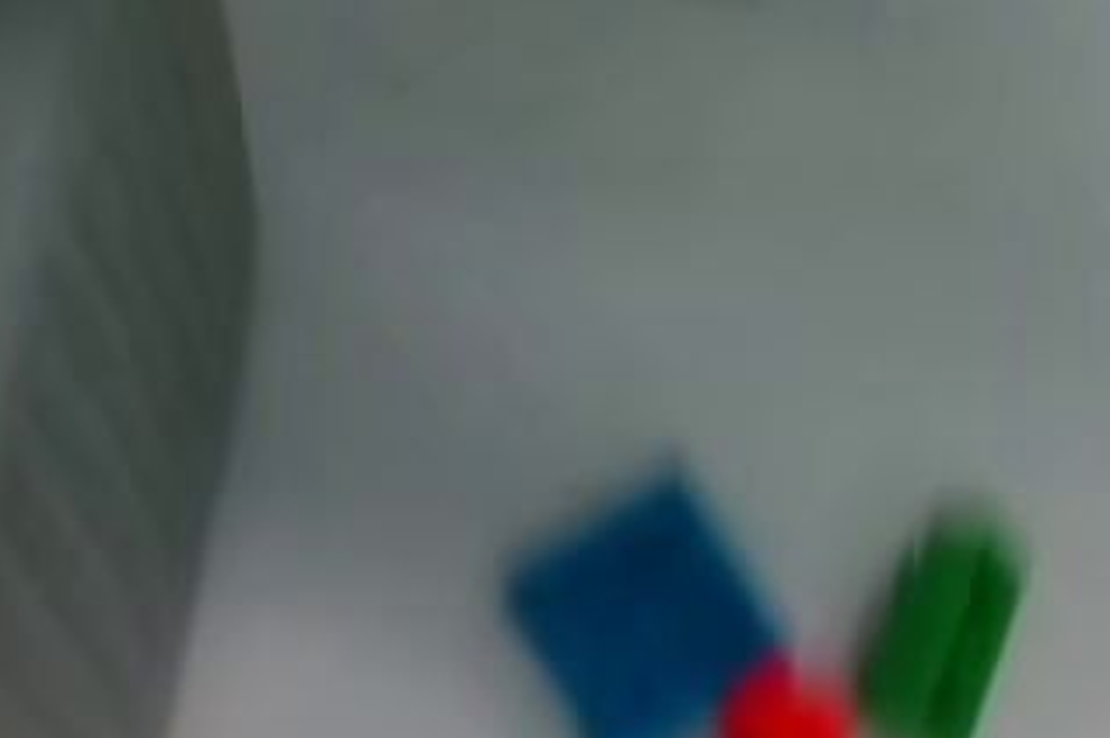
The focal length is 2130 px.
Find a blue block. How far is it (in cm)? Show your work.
Location: (632, 606)
Endpoints: (582, 523), (702, 729)
Size in the image = √((702 − 582)² + (729 − 523)²) = 238 px
Real size ≈ 3.5 cm
Depth = focal length × real size ÷ size in the image = 2130 × 3.5 ÷ 238 = 31.3 cm
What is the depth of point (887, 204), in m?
0.349
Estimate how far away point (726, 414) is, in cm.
33.1
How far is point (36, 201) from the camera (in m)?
0.169
